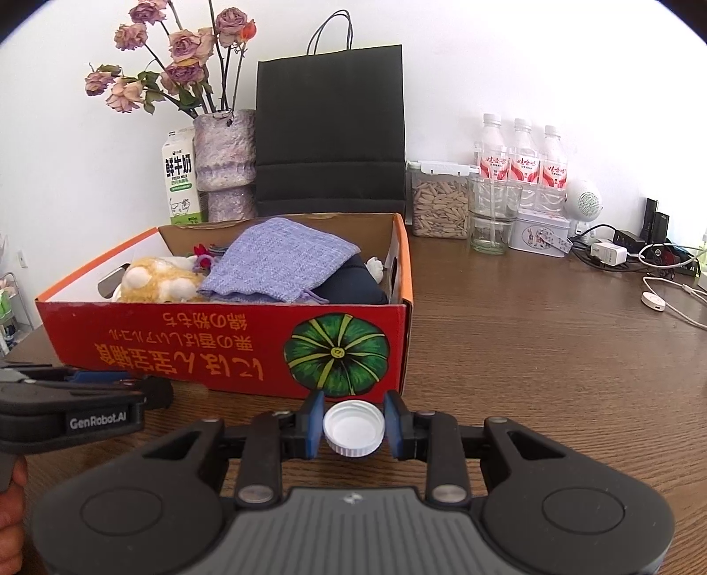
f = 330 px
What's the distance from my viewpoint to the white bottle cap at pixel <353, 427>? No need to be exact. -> ~132 millimetres
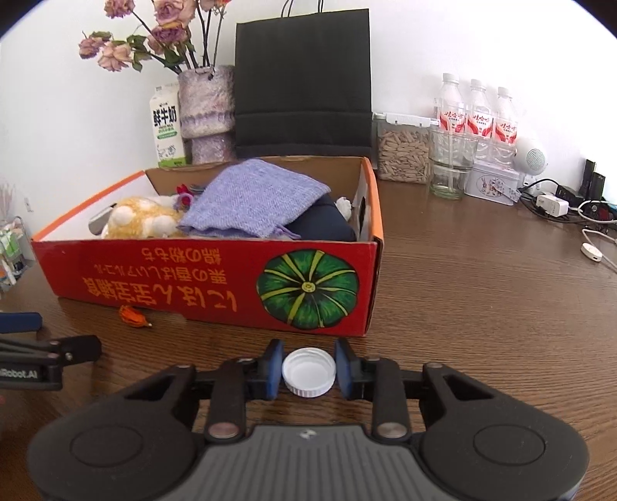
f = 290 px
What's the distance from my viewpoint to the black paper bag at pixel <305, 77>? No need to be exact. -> ~418 millimetres
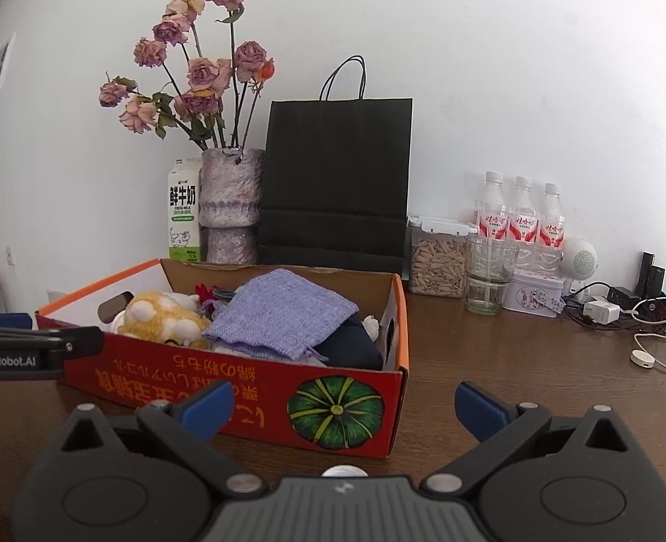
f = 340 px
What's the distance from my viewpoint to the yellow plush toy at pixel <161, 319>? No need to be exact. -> ~287 millimetres
